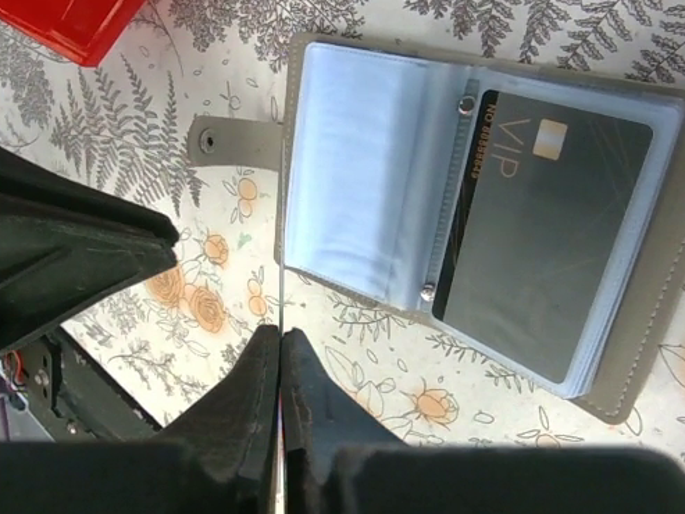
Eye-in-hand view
The camera is separated from the spot at pixel (x=457, y=0) by 8.3 inches.
The distance from the camera to the spot at pixel (x=656, y=446) is 8.2 inches.
The picture puts the spot at pixel (x=56, y=21) at a depth of 11.0 inches.
Comparing the spot at pixel (x=368, y=134) with the spot at pixel (x=118, y=297), the nearer to the camera is the spot at pixel (x=368, y=134).
The distance separating the spot at pixel (x=56, y=21) and the spot at pixel (x=118, y=297) is roughly 7.2 inches.
The z-distance from the camera to the spot at pixel (x=6, y=247) is 7.5 inches.
From the viewpoint of this photo, the spot at pixel (x=588, y=268) is 7.4 inches away.
